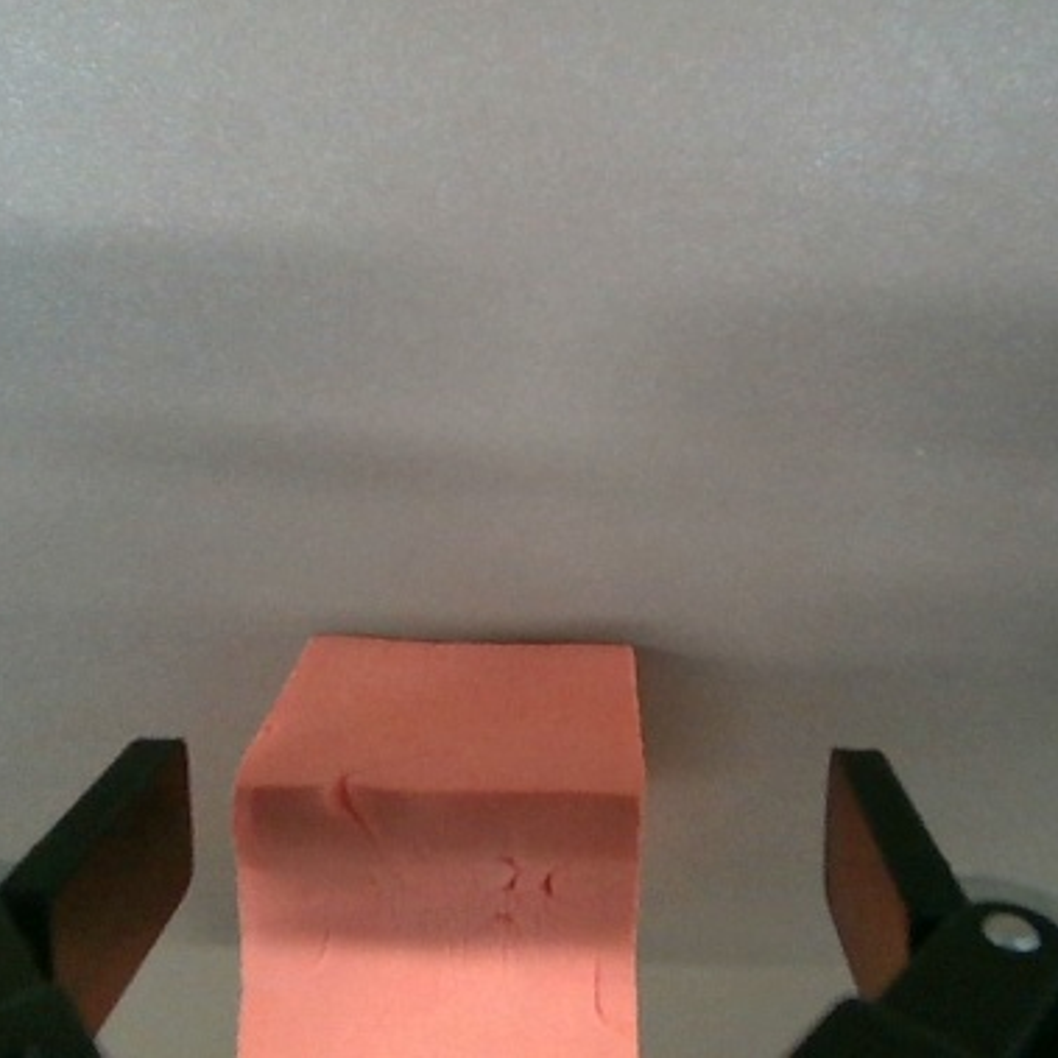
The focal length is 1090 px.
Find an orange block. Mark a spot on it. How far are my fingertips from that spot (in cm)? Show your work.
Where the fingertips would meet: pixel (510, 808), depth ≈ 16.4 cm
Orange block: pixel (436, 794), depth ≈ 15.3 cm
Forward = object depth - fingertip depth = 15.3 - 16.4 = -1.1 cm
Right of the fingertips ≈ -1.0 cm
Down from the fingertips ≈ -0.6 cm
Distance = √(forward² + right² + down²) = √((-1.1)² + (-1.0)² + (-0.6)²) = 1.6 cm
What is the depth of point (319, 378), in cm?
19.9
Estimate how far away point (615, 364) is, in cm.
19.9
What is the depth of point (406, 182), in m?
0.193
